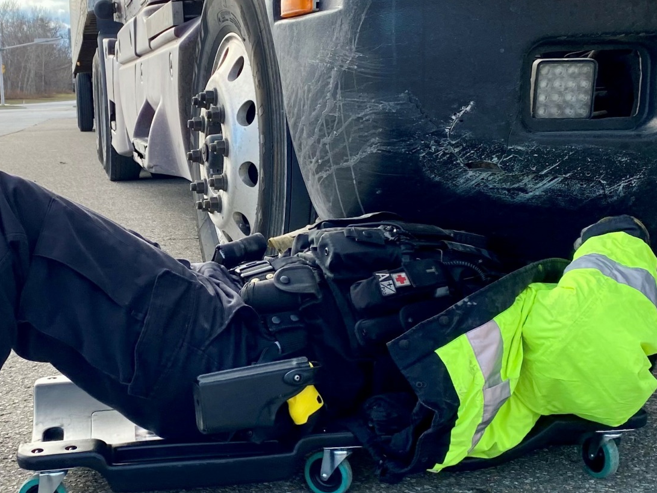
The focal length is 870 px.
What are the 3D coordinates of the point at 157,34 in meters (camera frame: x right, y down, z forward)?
(-0.77, -0.96, 3.86)

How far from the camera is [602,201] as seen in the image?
1982 mm

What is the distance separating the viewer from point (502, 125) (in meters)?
1.88

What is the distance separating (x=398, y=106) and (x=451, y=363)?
0.59 metres

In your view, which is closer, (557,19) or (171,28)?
(557,19)

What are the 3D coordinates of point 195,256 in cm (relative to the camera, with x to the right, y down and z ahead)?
(-61, 4, 395)

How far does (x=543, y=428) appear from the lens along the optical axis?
174cm

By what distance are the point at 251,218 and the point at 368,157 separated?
86 cm

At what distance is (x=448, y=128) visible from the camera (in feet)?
6.16

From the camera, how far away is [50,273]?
5.12ft

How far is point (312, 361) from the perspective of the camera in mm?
1723

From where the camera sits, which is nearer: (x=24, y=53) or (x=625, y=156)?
(x=625, y=156)

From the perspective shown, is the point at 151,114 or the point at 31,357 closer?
the point at 31,357

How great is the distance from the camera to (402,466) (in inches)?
65.2

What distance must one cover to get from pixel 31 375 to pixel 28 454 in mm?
908

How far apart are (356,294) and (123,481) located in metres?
0.57

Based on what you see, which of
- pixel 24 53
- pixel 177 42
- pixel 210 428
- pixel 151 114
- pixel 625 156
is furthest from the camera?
pixel 24 53

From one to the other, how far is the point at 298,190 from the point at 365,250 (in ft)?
2.40

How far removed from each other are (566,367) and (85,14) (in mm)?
6646

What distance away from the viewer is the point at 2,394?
90.7 inches

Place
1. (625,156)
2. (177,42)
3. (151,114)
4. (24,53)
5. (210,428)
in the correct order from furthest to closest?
(24,53) > (151,114) > (177,42) > (625,156) > (210,428)

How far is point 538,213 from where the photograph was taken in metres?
2.01

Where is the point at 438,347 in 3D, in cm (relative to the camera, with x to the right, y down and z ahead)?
(20, 18, 160)
